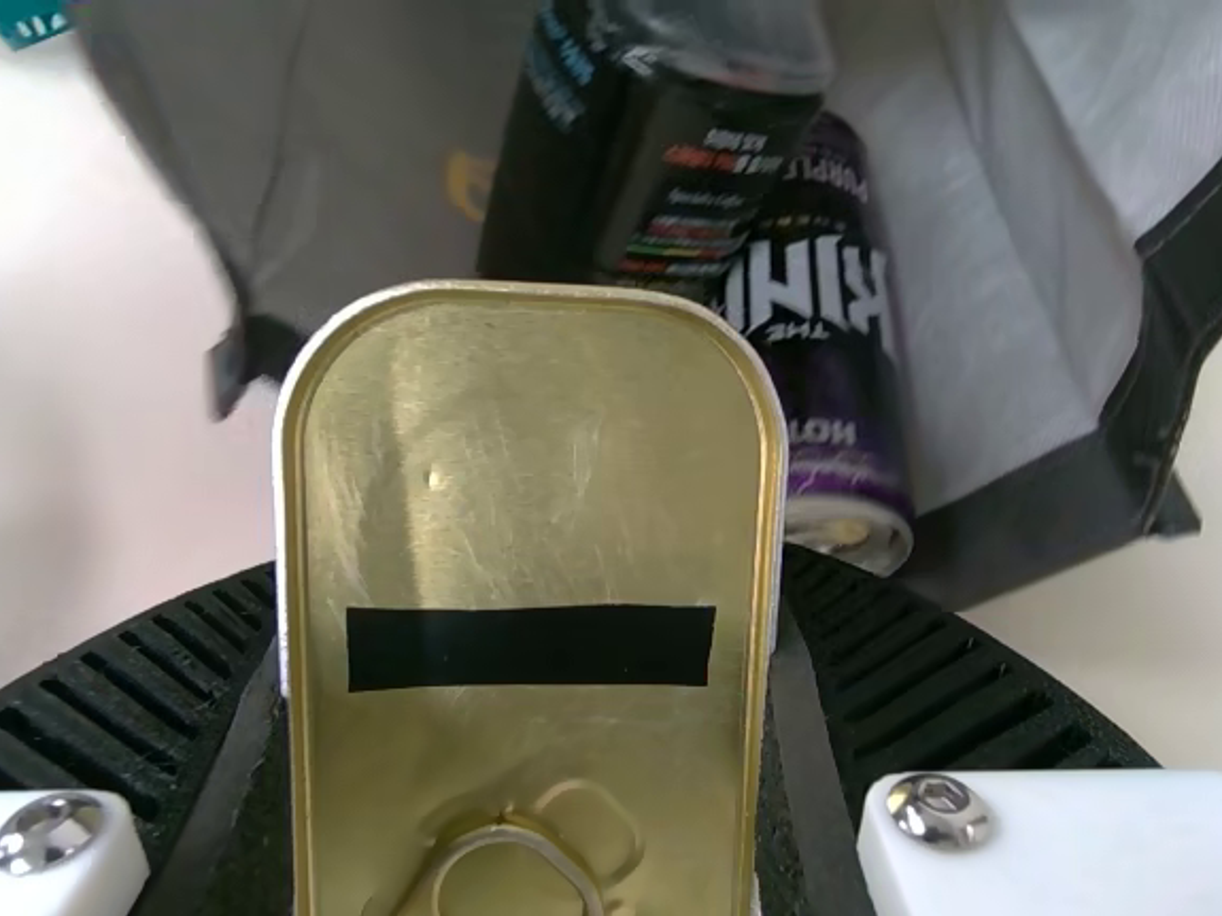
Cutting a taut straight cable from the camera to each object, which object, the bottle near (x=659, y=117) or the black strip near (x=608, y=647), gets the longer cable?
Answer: the bottle
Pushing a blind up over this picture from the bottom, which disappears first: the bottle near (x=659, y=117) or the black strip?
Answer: the black strip
